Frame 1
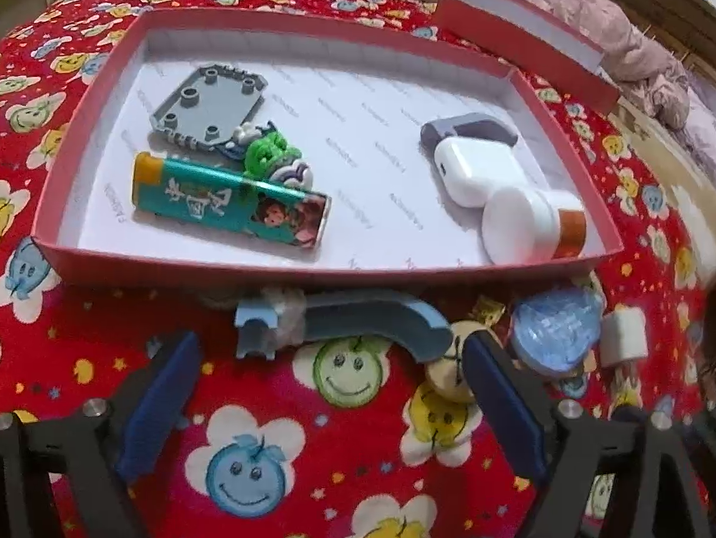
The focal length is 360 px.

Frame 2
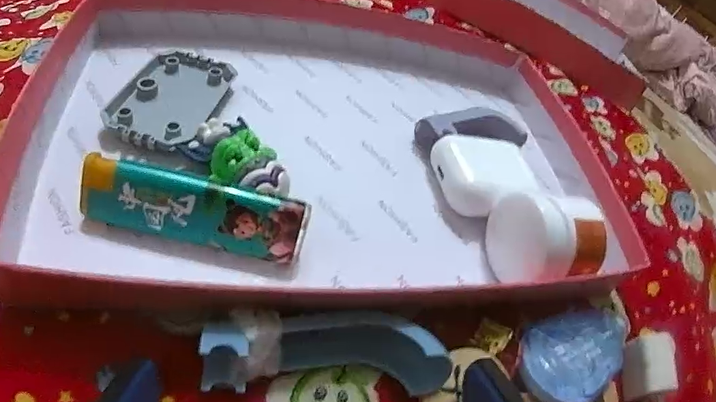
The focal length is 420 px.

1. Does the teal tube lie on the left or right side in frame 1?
left
